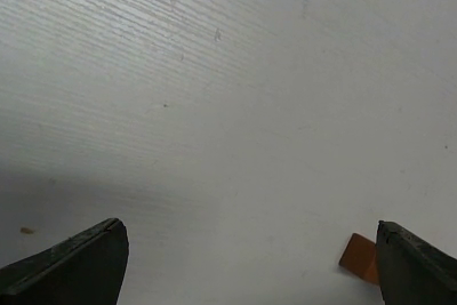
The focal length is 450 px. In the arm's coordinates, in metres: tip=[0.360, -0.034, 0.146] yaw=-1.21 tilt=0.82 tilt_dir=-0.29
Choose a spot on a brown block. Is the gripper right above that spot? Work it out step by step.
Brown block: pixel (359, 256)
Where the gripper would land: (131, 158)
Error right in the image ≈ 0.170 m
Error up in the image ≈ -0.097 m
Image right, in the arm's axes = (cos(yaw), sin(yaw)) = (cos(-1.21), sin(-1.21)) = (0.353, -0.936)
Image up, in the arm's axes = (-sin(yaw), cos(yaw)) = (0.936, 0.353)
Move = error right × image right + error up × image up = 0.170 × (0.353, -0.936) + (-0.097) × (0.936, 0.353) = (-0.031, -0.193) m
New position = tip + move = (0.360, -0.034) + (-0.031, -0.193) = (0.329, -0.227) m
Length of the move = √((-0.031)² + (-0.193)²) = 0.195 m
Lined up (within 0.02 m)? 0.195 ≥ 0.02, so no
